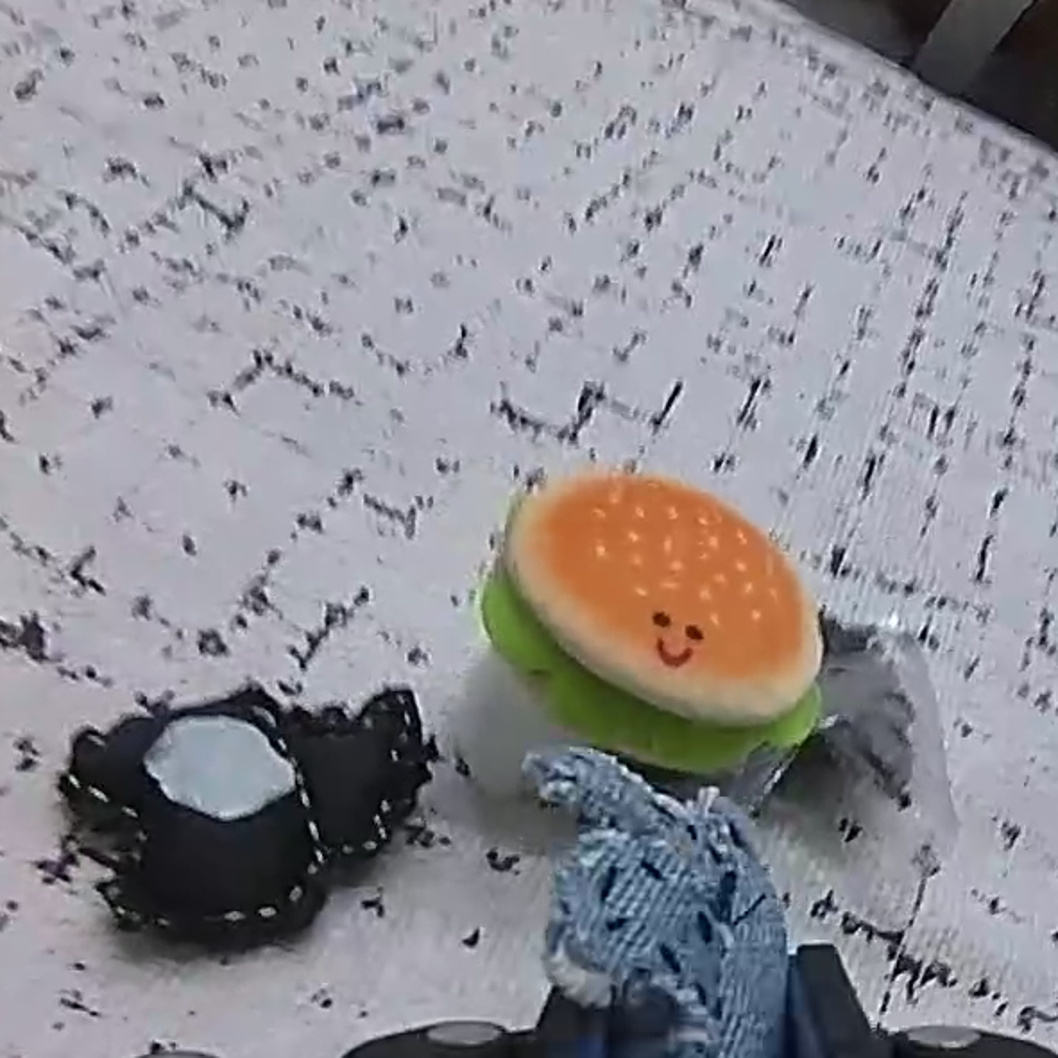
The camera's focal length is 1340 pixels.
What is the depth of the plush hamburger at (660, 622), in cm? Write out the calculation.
Physical span ≈ 5.7 cm
Endpoints: (496, 566), (817, 676)
Span in pixels = √((817 - 496)² + (676 - 566)²) = 339 px
Distance from the camera = focal length · physical span / span in pixels = 1340 · 5.7 / 339 = 22.5 cm
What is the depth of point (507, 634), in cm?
21.6
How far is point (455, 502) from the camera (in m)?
0.31
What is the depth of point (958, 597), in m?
0.35
